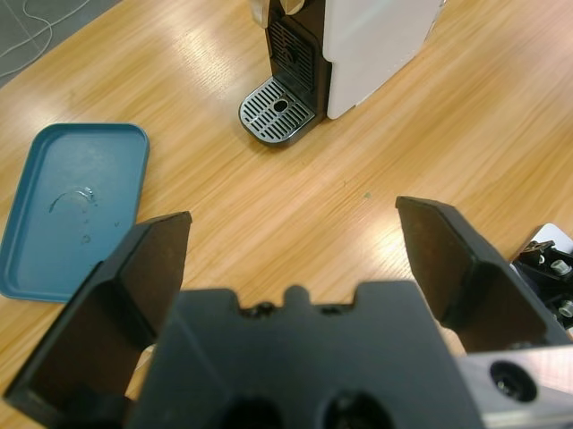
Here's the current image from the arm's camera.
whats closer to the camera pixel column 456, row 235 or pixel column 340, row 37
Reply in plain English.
Looks like pixel column 456, row 235.
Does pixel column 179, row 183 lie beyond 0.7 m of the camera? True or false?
false
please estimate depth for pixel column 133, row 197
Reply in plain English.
Close to 0.346 m.
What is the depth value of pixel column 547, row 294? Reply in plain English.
Approximately 0.270 m.
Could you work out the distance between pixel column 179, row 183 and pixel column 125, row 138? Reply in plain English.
Around 0.107 m, point to point.
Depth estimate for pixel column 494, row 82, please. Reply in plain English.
About 0.365 m from the camera.
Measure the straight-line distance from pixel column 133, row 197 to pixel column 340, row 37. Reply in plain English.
About 0.302 m, straight-line.
